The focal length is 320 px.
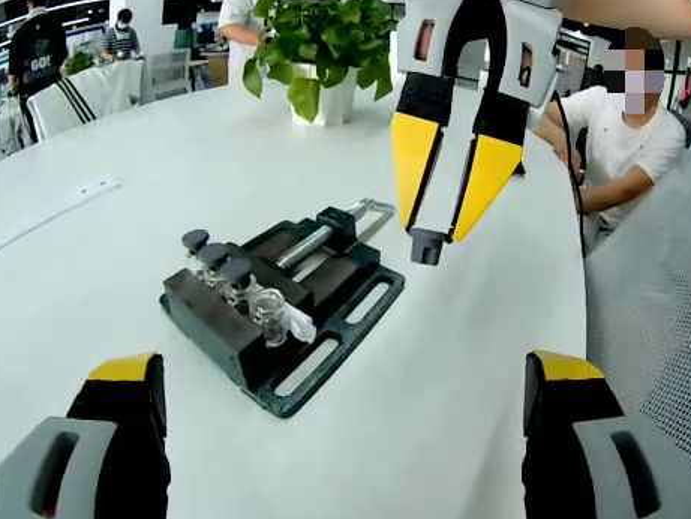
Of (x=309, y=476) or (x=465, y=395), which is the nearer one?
(x=309, y=476)

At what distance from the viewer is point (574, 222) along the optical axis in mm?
385

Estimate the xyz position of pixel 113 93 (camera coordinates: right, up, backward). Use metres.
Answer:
(-0.777, 0.522, -0.735)

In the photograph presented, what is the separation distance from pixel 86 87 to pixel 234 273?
104.9cm

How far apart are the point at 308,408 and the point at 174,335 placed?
112mm

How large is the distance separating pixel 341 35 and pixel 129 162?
455 mm

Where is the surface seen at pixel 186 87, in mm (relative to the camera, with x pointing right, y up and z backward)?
(-1592, 1663, -2528)

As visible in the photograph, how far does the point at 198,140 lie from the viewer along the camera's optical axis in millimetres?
537

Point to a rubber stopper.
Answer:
[424,251]

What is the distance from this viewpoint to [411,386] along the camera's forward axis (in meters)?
0.20

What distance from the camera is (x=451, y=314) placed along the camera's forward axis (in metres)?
0.25

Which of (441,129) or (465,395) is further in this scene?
(465,395)

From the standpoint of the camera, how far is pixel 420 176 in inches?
5.12

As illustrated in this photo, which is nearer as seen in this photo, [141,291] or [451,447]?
[451,447]

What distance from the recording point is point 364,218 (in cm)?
34.6

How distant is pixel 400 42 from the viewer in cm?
12.6

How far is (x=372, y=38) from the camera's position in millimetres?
498

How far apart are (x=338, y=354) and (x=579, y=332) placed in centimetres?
21.8
